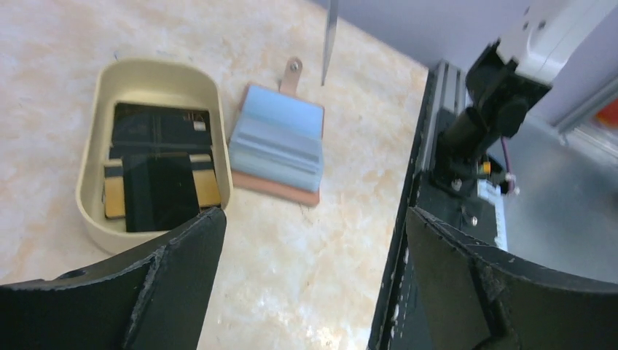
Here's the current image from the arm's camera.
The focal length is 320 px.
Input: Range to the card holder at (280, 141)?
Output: ~32.8 centimeters
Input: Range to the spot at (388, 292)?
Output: ~29.1 centimeters
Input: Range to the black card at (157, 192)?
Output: ~25.5 centimeters
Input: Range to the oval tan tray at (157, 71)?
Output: ~30.9 centimeters
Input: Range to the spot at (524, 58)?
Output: ~33.5 centimeters
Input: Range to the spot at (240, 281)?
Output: ~24.9 centimeters
